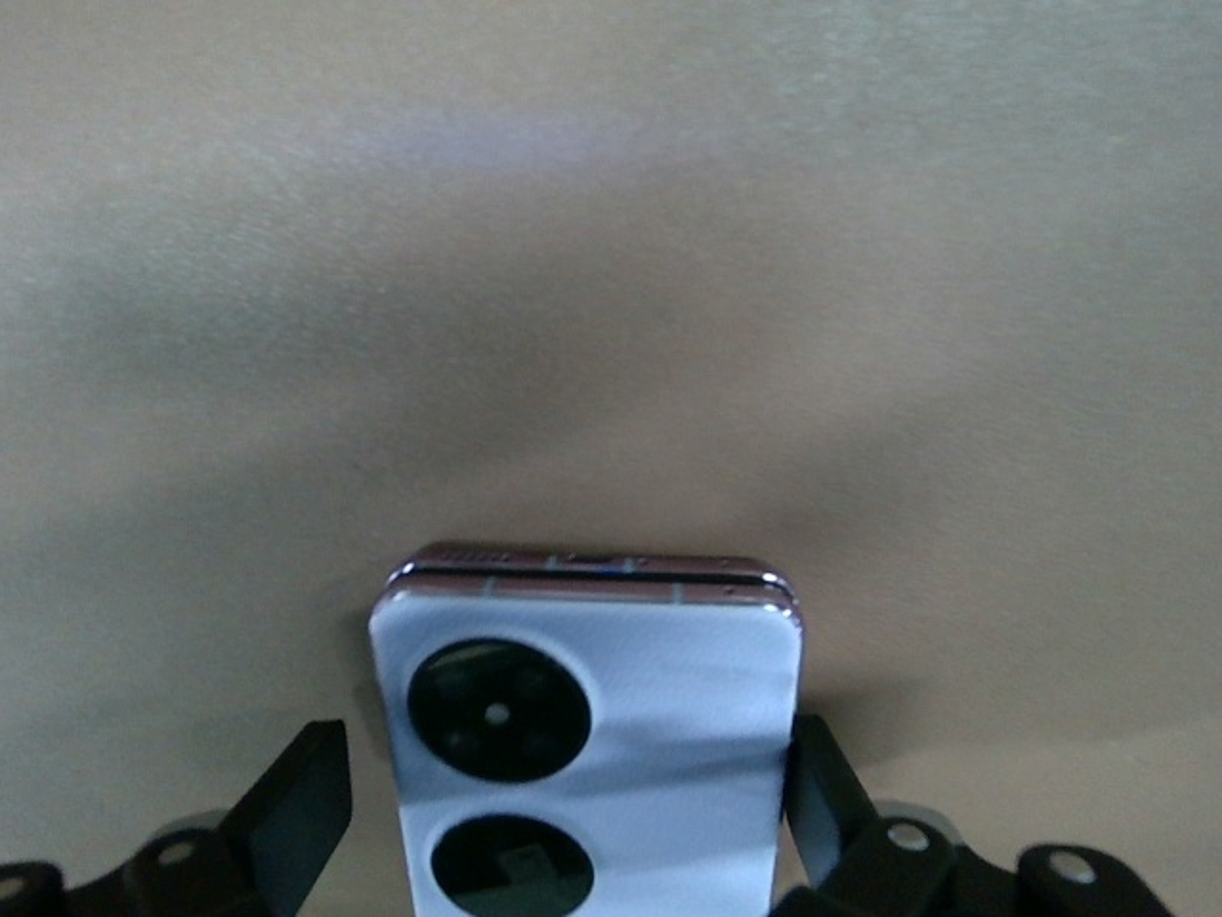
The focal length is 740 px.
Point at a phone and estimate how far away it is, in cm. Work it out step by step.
Pixel: (592, 707)
Edge pixels: (390, 730), (789, 730)
Apparent size = 789 - 390 = 399 px
Actual size ≈ 7.0 cm
Distance from the camera = focal length × actual size / apparent size = 740 × 7.0 / 399 = 13.0 cm
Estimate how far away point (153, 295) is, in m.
0.121
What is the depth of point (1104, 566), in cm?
12.8
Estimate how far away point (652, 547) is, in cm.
13.2
